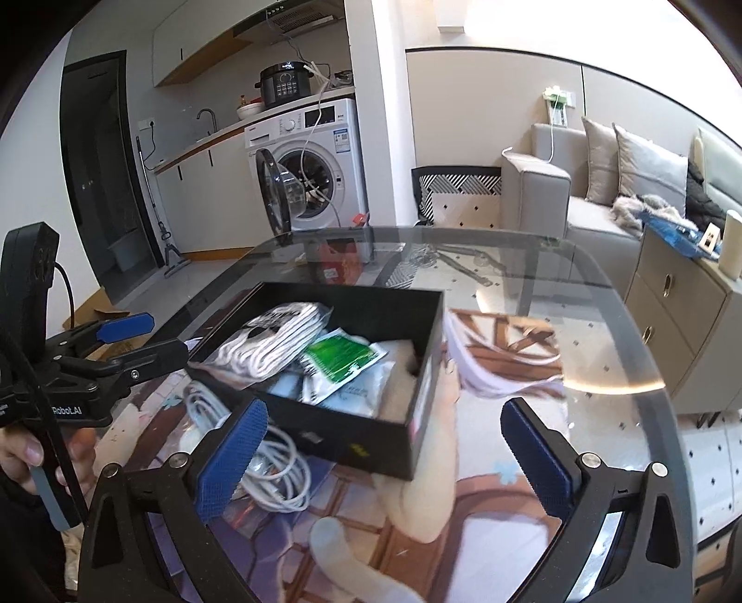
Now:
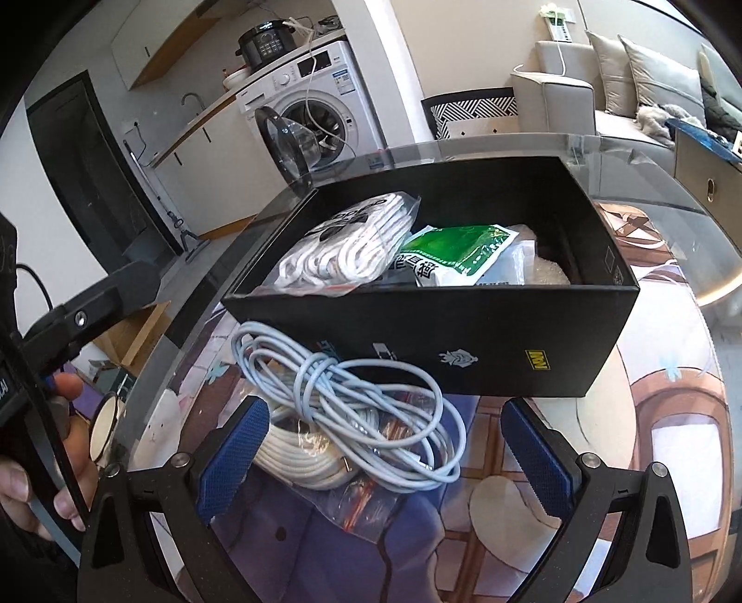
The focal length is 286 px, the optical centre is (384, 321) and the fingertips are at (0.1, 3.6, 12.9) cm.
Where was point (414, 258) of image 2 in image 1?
[307, 361]
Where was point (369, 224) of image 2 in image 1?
[279, 333]
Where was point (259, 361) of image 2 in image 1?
[199, 407]
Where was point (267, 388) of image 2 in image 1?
[201, 425]
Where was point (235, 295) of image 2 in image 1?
[190, 363]
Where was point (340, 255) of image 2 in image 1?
[252, 356]
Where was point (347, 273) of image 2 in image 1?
[251, 371]
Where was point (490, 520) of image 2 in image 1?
[321, 545]
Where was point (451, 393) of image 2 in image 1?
[316, 456]
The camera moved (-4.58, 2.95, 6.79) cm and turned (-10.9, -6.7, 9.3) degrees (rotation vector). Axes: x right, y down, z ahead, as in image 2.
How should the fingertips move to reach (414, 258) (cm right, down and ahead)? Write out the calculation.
Match in image 1: (307, 361)
Lens distortion: small
With the camera's turn undone = (307, 361) rotated by (10.9, 6.7, -9.3) degrees = (345, 315)
Parallax in x = 345 - 414 = -69 px
Pixels from centre = 345 - 384 = -39 px
Depth = (focal length · move right - pixels from centre · move ahead) / parallax = (286 · (-4.58) - (-39) · 6.79) / (-69) = (-1309.88 - (-264.81)) / (-69) = -1045.07 / (-69) = 15.1 cm
Right of the camera = (x - centre x) · depth / focal length = (414 - 384) · 15.1 / 286 = 1.6 cm
Down from the camera = (y - centre y) · depth / focal length = (258 - 321) · 15.1 / 286 = -3.3 cm
Offset = (right, down, depth) - fingertips = (1.6, -3.3, 15.1) - (0.1, 3.6, 12.9) = (1.5, -6.9, 2.2) cm
Between the fingers? no
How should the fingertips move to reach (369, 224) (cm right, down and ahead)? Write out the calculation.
Match in image 1: (279, 333)
Lens distortion: too large to triangulate
Estimated depth ≈ 13.2 cm
Right of the camera ≈ -0.8 cm
Down from the camera ≈ -4.7 cm
Offset = (right, down, depth) - fingertips = (-0.8, -4.7, 13.2) - (0.1, 3.6, 12.9) = (-0.9, -8.3, 0.3) cm
Between the fingers? no
